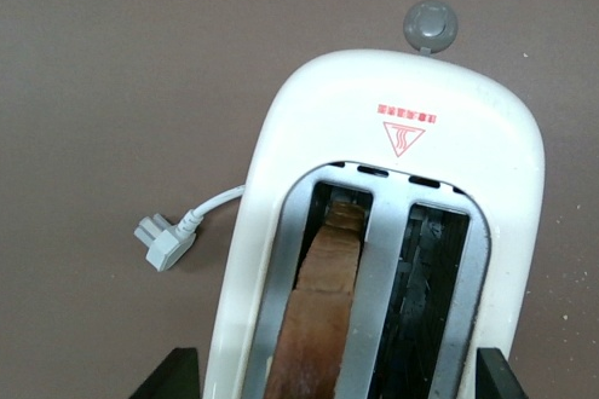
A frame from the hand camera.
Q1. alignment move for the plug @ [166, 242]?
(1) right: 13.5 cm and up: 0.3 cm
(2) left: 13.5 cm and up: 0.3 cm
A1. (2) left: 13.5 cm and up: 0.3 cm

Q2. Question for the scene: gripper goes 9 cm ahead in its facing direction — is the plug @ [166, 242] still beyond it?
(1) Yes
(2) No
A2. (1) Yes

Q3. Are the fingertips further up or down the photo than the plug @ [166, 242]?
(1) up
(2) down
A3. (2) down

